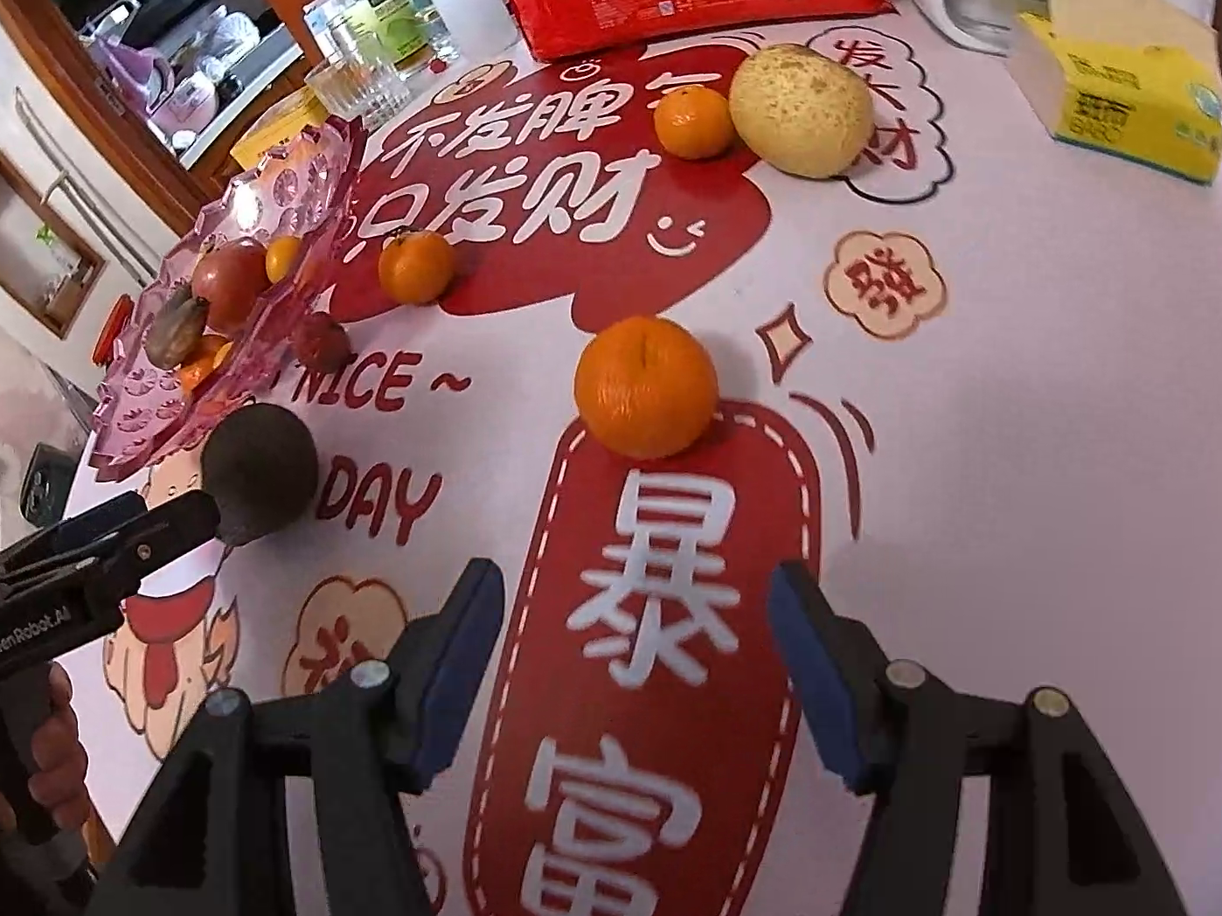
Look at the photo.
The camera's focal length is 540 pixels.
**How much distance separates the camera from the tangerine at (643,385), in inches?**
6.1 inches

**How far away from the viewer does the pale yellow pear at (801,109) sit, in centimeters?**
18.4 centimeters

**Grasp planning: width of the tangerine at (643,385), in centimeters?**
4.4 centimeters

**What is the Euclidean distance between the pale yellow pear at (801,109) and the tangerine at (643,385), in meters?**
0.139 meters

